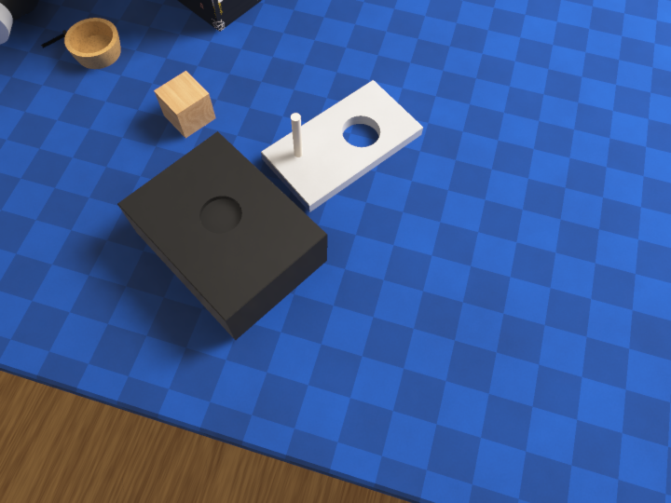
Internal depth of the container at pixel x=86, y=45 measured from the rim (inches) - 0.4 inches
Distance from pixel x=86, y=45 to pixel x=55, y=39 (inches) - 0.9 inches
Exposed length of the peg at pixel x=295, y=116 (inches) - 1.4 inches
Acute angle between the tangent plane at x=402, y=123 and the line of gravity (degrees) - 90 deg
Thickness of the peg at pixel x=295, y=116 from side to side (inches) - 0.2 inches
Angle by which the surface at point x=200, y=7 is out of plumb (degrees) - 0 deg
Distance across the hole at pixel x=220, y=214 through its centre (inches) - 0.9 inches
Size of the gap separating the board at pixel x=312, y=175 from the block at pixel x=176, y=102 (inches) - 1.8 inches
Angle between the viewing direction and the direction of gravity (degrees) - 25 deg
